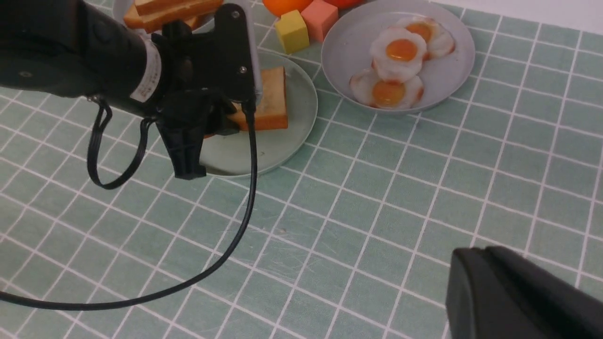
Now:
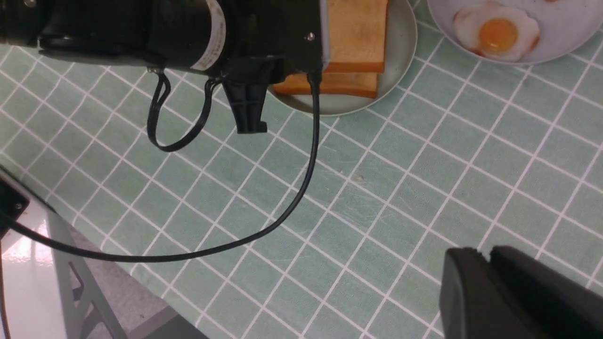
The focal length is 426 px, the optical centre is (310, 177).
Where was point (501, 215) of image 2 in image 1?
[419, 245]
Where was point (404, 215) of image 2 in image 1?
[329, 260]
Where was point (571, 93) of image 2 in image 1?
[459, 129]
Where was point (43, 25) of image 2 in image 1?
moved
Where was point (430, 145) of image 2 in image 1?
[345, 190]
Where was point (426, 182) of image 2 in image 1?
[345, 225]
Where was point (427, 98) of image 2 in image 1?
[335, 150]
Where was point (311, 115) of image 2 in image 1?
[229, 178]
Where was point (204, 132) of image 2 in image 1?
[122, 211]
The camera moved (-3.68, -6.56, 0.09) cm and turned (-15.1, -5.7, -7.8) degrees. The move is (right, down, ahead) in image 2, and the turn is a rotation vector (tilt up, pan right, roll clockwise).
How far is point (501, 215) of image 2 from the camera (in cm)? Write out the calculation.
Match in image 1: (419, 245)
Lens distortion: small
With the camera's turn undone = (419, 245) rotated by (15.1, 5.7, 7.8) degrees = (461, 150)
Disparity in y = 150 - 215 = -65 px
Pixels from centre = 150 - 177 = -27 px
Depth = (focal length × move down - pixels from centre × move ahead) / disparity = (426 × (-6.56) - (-27) × 0.09) / (-65) = (-2794.56 - (-2.43)) / (-65) = -2792.13 / (-65) = 43.0 cm
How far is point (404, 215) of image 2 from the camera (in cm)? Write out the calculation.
Match in image 1: (329, 260)
Lens distortion: small
With the camera's turn undone = (329, 260) rotated by (15.1, 5.7, 7.8) degrees = (367, 152)
Disparity in y = 152 - 215 = -63 px
Pixels from centre = 152 - 177 = -25 px
Depth = (focal length × move down - pixels from centre × move ahead) / disparity = (426 × (-6.56) - (-25) × 0.09) / (-63) = (-2794.56 - (-2.25)) / (-63) = -2792.31 / (-63) = 44.3 cm
